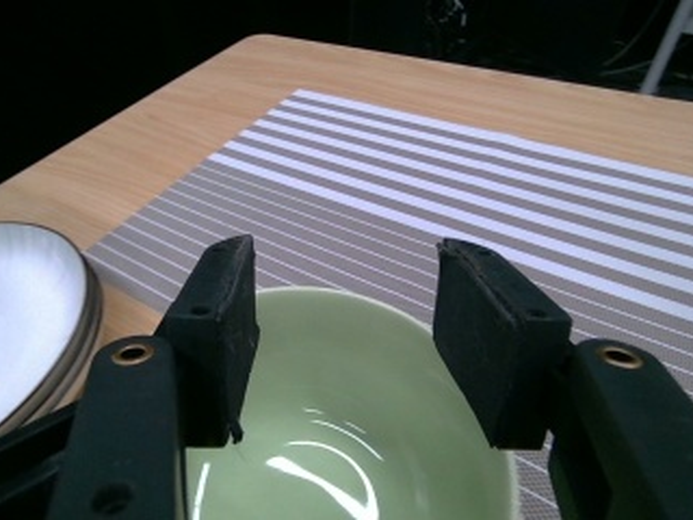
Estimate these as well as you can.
Input: am i right that the surface at <295, 276> is further from camera than the surface at <592, 362>
(yes/no)
Output: Yes
Input: please estimate depth for the surface at <600, 276>
Output: 308 millimeters
Input: Estimate the distance between the camera and the surface at <414, 35>.
Output: 1495 millimeters
Input: At what distance from the camera does the surface at <364, 495> appear?
Output: 191 millimeters
Input: what's the real distance the surface at <592, 362> to the surface at <295, 276>
Output: 254 millimeters
Input: Quick one: the surface at <57, 378> or the surface at <187, 373>, which is farther out from the camera?
Output: The surface at <57, 378>
